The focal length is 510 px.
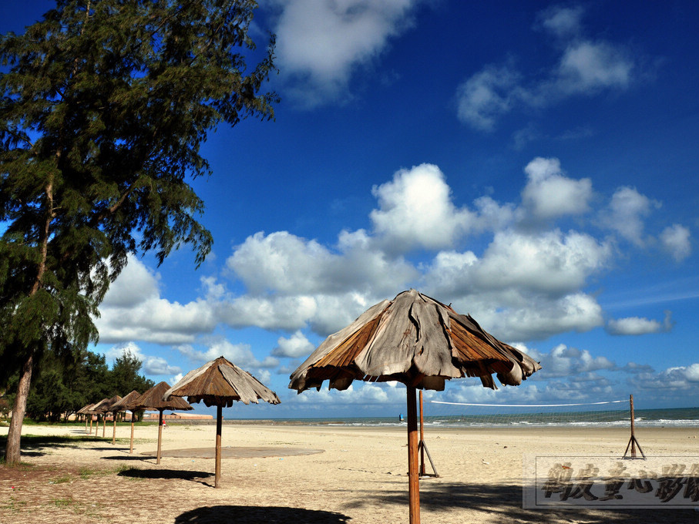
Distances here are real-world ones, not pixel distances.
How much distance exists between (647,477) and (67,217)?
18677 millimetres

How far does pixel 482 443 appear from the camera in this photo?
3108cm

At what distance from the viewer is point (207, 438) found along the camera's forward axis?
36697 millimetres

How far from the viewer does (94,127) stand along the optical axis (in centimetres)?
1691

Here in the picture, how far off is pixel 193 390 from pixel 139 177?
9553mm

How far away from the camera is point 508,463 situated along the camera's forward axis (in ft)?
56.6

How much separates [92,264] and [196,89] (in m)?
7.33

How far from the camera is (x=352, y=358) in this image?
4.70 meters

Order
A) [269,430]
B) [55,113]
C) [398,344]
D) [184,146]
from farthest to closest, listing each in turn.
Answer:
[269,430] > [184,146] > [55,113] > [398,344]

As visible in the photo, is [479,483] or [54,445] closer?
[479,483]

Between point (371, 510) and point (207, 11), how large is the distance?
18720 mm

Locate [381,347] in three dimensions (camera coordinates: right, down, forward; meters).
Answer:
(0.29, 0.78, 4.59)

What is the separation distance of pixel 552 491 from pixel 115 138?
17799 mm

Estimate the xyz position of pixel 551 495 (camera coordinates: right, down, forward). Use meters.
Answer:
(4.21, 4.87, 10.55)

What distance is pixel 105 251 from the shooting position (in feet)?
56.0

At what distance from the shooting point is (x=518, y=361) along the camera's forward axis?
489cm

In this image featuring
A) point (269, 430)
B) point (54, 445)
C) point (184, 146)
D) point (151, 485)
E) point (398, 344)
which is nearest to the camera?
point (398, 344)

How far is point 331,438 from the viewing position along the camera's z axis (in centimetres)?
4039

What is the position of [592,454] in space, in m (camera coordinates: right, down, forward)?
(9.99, 7.91, 20.82)

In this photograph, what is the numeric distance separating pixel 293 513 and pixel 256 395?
3.10m

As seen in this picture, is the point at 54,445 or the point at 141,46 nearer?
the point at 141,46

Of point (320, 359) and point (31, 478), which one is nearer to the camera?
point (320, 359)

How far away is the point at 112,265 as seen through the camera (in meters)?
19.5
